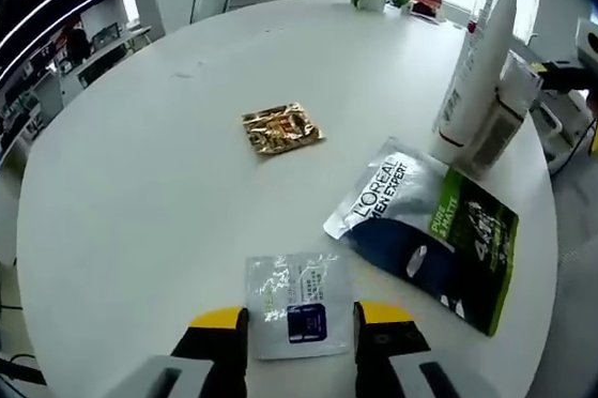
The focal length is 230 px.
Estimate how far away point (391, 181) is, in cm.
16.7
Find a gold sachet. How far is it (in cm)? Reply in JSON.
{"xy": [281, 127], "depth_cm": 20.4}
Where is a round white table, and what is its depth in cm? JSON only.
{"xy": [143, 159], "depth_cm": 19.5}
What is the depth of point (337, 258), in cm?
13.8
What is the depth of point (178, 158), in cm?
19.1
